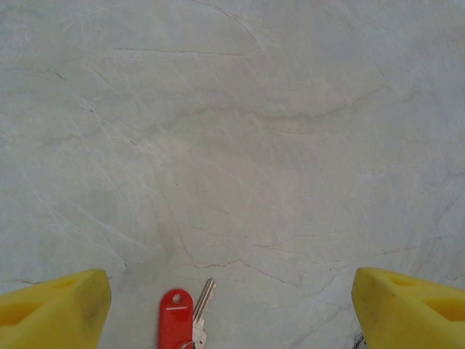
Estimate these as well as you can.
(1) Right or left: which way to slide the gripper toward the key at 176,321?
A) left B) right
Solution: A
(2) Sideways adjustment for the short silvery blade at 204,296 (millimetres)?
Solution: 17 mm to the left
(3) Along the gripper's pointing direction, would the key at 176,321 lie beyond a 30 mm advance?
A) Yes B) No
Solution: A
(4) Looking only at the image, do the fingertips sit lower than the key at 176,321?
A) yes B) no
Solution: B
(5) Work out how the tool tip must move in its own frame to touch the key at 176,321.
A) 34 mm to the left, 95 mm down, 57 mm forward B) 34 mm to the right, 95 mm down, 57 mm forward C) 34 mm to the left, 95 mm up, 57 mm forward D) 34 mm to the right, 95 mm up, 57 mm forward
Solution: A
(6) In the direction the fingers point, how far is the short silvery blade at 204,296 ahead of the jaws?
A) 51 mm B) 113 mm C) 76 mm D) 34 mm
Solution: C
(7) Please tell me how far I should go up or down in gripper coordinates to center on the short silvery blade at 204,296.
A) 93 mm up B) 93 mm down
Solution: B
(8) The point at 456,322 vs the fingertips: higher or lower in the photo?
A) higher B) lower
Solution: B
